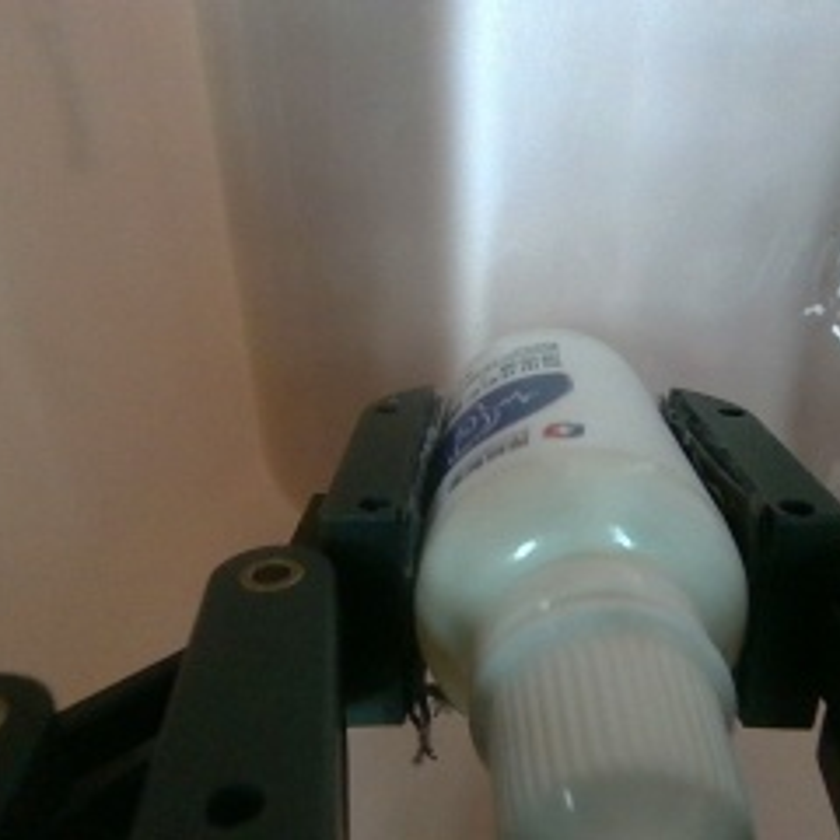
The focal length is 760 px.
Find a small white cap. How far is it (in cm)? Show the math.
Location: (603, 708)
Endpoints: (484, 751), (730, 719)
Span in pixels = sqrt((730 - 484)**2 + (751 - 719)**2) = 248 px
Actual span ~ 1.9 cm
Distance = focal length * actual span / span in pixels = 760 * 1.9 / 248 = 5.8 cm
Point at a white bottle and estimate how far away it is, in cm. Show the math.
Location: (582, 572)
Endpoints: (417, 587), (743, 582)
Span in pixels = sqrt((743 - 417)**2 + (587 - 582)**2) = 326 px
Actual span ~ 3.1 cm
Distance = focal length * actual span / span in pixels = 760 * 3.1 / 326 = 7.2 cm
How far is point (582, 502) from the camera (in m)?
0.071
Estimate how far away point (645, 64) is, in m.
0.107
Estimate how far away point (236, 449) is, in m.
0.141
